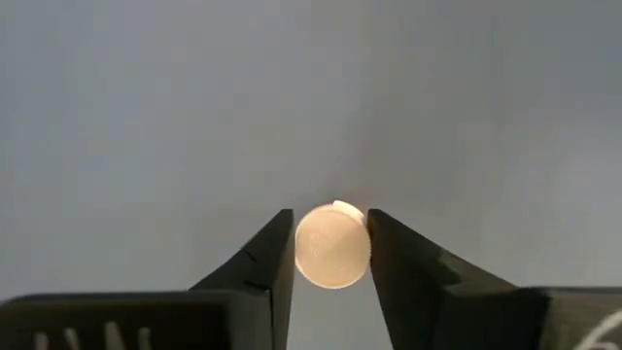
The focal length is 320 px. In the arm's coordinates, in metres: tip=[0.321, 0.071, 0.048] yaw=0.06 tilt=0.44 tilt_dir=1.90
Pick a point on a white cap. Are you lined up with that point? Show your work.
White cap: at (333, 243)
Where the gripper would land: (339, 226)
Offset right in the picture ≈ -0.001 m
Offset up in the picture ≈ -0.004 m
Picture right, in the arm's axes = (cos(yaw), sin(yaw)) = (cos(0.06), sin(0.06)) = (0.998, 0.060)
Picture up, in the arm's axes = (-sin(yaw), cos(yaw)) = (-0.060, 0.998)
Move = offset right × picture right + offset up × picture up = -0.001 × (0.998, 0.060) + (-0.004) × (-0.060, 0.998) = (-0.001, -0.004) m
Target = tip + move = (0.321, 0.071) + (-0.001, -0.004) = (0.320, 0.067) m
Distance to move = √((-0.001)² + (-0.004)²) = 0.004 m
Lined up (within 0.02 m)? 0.004 < 0.02, so yes
